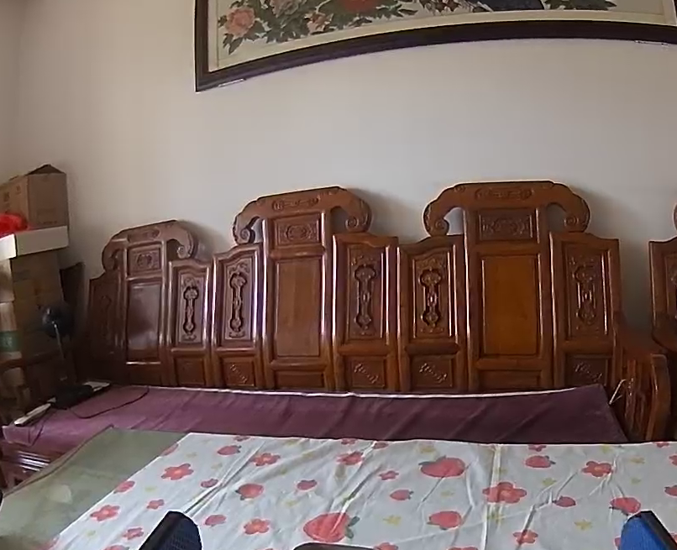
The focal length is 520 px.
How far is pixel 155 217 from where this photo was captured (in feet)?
6.752

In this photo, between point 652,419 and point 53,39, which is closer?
point 652,419

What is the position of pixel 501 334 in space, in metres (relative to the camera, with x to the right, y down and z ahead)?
(0.491, 0.174, 1.508)

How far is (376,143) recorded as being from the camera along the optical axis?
5.623ft

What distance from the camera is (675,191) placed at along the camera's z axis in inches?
54.12

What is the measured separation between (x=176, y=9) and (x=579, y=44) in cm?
158.0

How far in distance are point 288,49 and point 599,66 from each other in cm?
106.4

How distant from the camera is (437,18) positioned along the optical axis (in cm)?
158.1

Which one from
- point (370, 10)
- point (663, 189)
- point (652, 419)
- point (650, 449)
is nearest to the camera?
point (650, 449)

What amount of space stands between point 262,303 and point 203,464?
0.907 m

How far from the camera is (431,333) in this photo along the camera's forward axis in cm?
158.7

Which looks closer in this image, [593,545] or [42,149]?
[593,545]

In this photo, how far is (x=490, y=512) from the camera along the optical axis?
671mm

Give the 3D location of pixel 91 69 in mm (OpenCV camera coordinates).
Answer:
(-1186, -1021, 2137)

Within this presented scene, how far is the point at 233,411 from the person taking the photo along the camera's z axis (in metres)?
1.540

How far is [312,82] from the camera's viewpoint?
177.3 centimetres

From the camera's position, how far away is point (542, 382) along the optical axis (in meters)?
1.442

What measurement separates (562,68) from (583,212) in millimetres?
487

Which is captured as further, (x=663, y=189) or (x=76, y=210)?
(x=76, y=210)

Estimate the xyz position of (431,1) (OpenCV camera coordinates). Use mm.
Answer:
(276, -952, 1578)

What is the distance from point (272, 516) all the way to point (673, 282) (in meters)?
1.325

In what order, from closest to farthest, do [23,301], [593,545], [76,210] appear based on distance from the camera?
[593,545], [23,301], [76,210]

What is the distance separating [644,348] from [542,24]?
1.099 m
